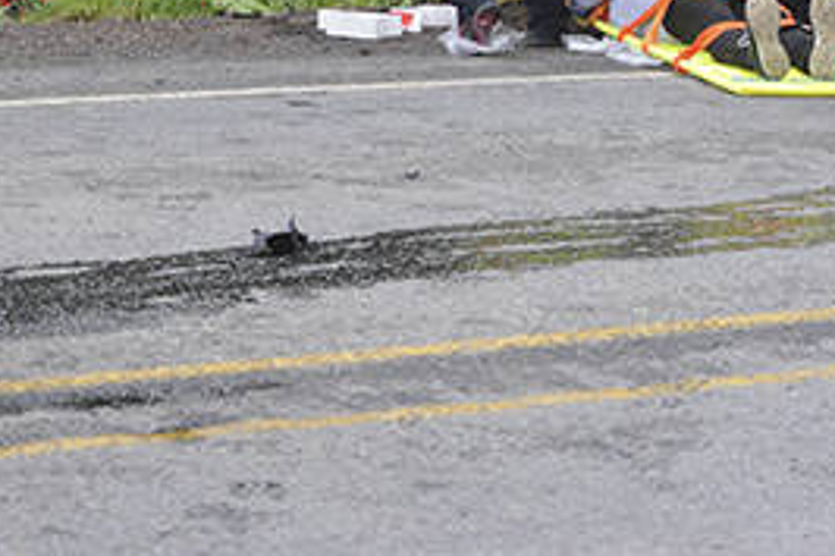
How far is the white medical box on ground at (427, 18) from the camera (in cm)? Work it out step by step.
Edges: (392, 14), (455, 10)
Actual size: about 27.8 cm
Size in the image = sqrt((455 - 392)^2 + (14 - 10)^2) = 63 px
Focal length: about 4680 px
Distance from the camera = focal length * actual size / size in the image = 4680 * 27.8 / 63 = 2065.1 cm
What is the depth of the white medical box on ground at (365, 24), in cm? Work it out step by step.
Edges: (315, 22), (404, 27)
Actual size: about 37.8 cm
Size in the image = sqrt((404 - 315)^2 + (27 - 22)^2) = 89 px
Distance from the camera = focal length * actual size / size in the image = 4680 * 37.8 / 89 = 1987.7 cm
